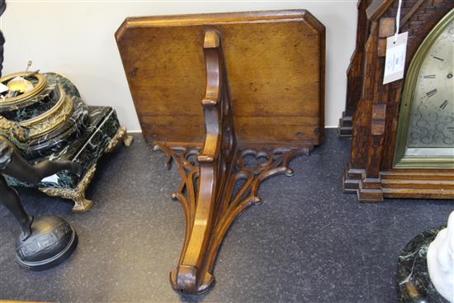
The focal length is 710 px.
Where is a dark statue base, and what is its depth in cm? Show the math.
Pixel: (46, 243)
Edges: (18, 263), (72, 226)
Span in the image = sqrt((72 - 18)^2 + (263 - 226)^2) = 65 px
True span: about 9.9 cm
Depth = focal length * true span / span in the image = 710 * 9.9 / 65 = 108.1 cm
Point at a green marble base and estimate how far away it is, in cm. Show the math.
Pixel: (82, 155)
Edges: (51, 195), (115, 112)
Span in the image = sqrt((115 - 51)^2 + (195 - 112)^2) = 105 px
True span: about 17.4 cm
Depth = focal length * true span / span in the image = 710 * 17.4 / 105 = 117.7 cm
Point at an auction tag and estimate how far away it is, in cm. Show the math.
Pixel: (395, 57)
Edges: (390, 82), (399, 34)
Span in the image = sqrt((399 - 390)^2 + (82 - 34)^2) = 49 px
True span: about 6.7 cm
Depth = focal length * true span / span in the image = 710 * 6.7 / 49 = 97.1 cm
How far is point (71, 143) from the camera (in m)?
1.172
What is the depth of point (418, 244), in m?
0.996
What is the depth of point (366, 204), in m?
1.104
